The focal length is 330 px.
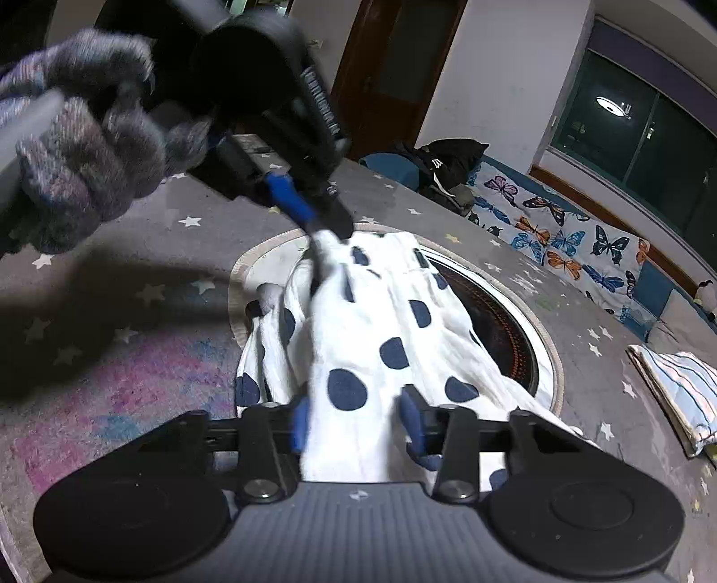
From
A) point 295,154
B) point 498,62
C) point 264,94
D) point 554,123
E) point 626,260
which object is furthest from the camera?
point 554,123

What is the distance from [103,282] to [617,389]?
20.16 inches

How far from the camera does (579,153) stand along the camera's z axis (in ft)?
6.484

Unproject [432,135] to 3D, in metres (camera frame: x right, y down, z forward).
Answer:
(0.503, -1.197, 2.016)

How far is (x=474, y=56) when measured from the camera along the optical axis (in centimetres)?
160.1

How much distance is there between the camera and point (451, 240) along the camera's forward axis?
0.456 m

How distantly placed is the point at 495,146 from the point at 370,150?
100.8 centimetres

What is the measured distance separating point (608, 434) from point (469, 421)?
0.259 metres

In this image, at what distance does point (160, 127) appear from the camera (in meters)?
0.105

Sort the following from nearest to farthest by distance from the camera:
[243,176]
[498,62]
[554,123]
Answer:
1. [243,176]
2. [498,62]
3. [554,123]

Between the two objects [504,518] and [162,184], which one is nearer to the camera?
[504,518]

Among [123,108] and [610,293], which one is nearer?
[123,108]

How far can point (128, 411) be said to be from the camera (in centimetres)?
13.9

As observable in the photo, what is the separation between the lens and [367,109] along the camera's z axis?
233.2 centimetres

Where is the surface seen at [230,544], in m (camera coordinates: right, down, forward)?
(-0.020, 0.037, 0.040)

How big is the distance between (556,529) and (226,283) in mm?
252

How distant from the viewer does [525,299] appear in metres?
0.383

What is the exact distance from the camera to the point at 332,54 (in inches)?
84.22

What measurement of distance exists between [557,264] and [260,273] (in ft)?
5.626

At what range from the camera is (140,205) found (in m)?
0.299

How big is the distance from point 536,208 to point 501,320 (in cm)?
161.4

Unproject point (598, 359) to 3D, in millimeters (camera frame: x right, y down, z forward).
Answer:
(292, 60, 328)

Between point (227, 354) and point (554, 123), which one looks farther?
point (554, 123)
